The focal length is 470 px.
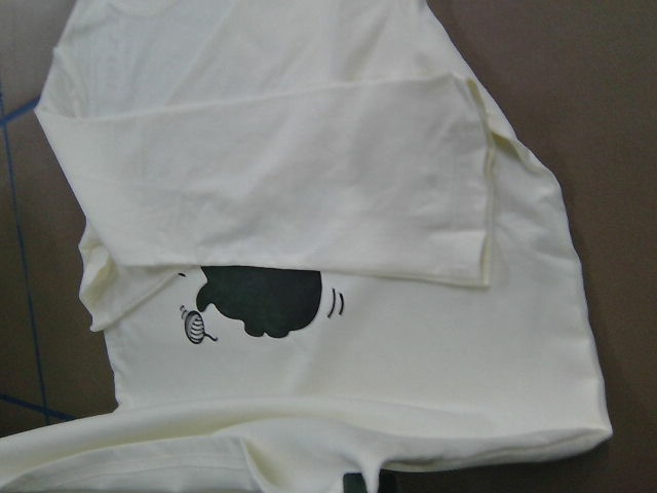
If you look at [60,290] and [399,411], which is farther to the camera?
[60,290]

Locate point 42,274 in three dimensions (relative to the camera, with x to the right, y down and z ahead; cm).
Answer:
(-36.9, 3.8, 60.9)

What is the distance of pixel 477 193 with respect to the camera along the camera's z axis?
27.5 cm

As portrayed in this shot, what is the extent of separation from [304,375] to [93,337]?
12.37 inches

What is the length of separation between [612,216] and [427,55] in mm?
137

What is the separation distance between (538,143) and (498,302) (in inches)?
3.58

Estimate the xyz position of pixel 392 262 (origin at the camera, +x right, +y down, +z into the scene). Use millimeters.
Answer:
(41, 11, 310)

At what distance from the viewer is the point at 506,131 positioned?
264mm

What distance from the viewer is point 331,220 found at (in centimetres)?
33.5

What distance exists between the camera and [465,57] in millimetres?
273

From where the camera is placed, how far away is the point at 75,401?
1.930 ft

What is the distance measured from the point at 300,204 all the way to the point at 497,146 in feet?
0.473

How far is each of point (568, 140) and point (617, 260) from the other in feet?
0.217

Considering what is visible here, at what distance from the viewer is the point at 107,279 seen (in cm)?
51.6

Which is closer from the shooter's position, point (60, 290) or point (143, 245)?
point (143, 245)

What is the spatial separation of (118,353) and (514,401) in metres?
0.419

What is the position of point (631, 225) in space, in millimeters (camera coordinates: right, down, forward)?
(148, -10, 233)

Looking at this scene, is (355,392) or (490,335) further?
(355,392)

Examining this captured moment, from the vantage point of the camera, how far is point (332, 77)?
31.9cm

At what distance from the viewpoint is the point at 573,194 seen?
0.247 metres

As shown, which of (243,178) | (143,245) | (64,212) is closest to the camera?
(243,178)

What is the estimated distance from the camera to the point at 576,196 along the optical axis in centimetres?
24.6

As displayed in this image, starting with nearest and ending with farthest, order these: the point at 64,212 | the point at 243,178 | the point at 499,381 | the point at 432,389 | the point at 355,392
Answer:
the point at 499,381, the point at 432,389, the point at 355,392, the point at 243,178, the point at 64,212
